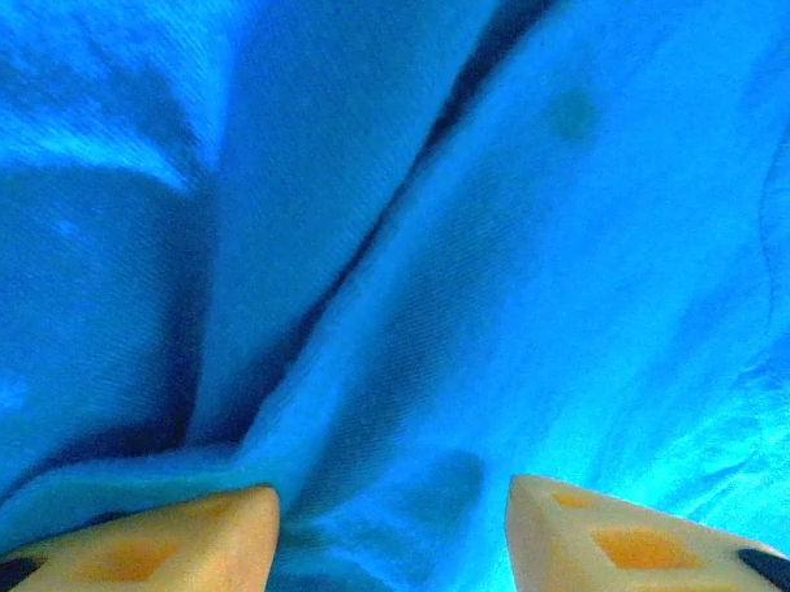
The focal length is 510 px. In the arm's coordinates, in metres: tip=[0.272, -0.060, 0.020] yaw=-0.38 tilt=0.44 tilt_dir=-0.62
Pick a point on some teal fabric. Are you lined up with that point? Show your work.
Teal fabric: at (371, 259)
Spot straight below the gripper: (380, 498)
Gap right in the picture: about 0.000 m
Gap up in the picture: about 0.048 m
Picture right, in the arm's axes = (cos(yaw), sin(yaw)) = (cos(-0.38), sin(-0.38)) = (0.929, -0.371)
Picture up, in the arm's axes = (-sin(yaw), cos(yaw)) = (0.371, 0.929)
Move = gap right * picture right + gap up * picture up = 0.000 * (0.929, -0.371) + 0.048 * (0.371, 0.929) = (0.018, 0.045) m
Goal = tip + move = (0.272, -0.060) + (0.018, 0.045) = (0.290, -0.015) m
Distance to move = sqrt(0.018^2 + 0.045^2) = 0.048 m
Lined up (within 0.02 m)? 0.048 >= 0.02, so no
